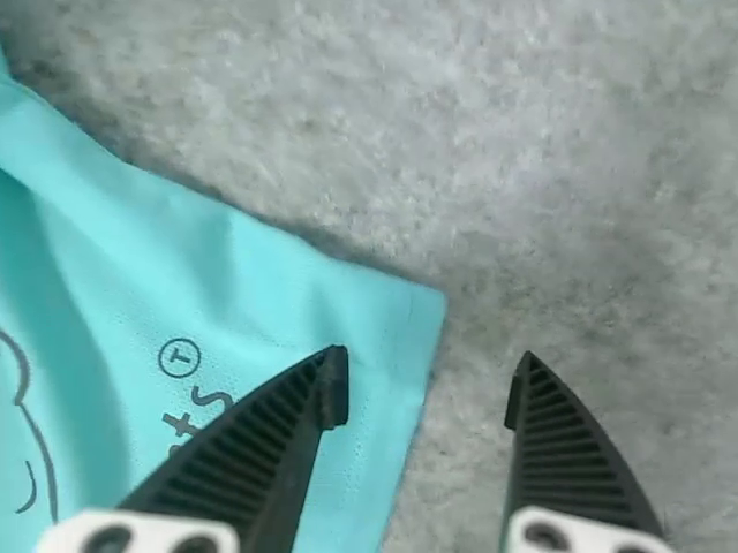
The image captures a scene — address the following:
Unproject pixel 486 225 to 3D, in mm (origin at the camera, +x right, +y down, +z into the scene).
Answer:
(38, -15, 163)

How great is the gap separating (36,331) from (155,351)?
35 millimetres

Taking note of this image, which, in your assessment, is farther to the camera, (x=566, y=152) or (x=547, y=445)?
(x=566, y=152)

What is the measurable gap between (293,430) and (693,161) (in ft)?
0.474

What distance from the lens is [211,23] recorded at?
0.152m

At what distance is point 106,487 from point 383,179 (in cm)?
13.0

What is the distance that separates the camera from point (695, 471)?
175 millimetres

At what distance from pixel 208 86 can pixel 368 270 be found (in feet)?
0.236

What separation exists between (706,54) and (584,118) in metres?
0.041

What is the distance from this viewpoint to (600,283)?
16.6cm

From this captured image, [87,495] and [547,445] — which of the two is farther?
[87,495]

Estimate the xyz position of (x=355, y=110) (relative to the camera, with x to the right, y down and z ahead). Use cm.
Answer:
(-0.3, -4.9, 15.7)

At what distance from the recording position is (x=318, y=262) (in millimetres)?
159

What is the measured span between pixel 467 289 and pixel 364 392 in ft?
0.152

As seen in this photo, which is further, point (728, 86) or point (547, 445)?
point (728, 86)

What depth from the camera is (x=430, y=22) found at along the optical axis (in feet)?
0.504

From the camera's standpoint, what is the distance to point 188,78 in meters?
0.154

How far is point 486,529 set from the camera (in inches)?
6.94

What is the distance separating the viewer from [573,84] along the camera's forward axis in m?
0.157

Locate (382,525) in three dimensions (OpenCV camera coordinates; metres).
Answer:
(0.006, 0.084, 0.175)

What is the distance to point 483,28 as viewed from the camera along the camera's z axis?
0.154 metres
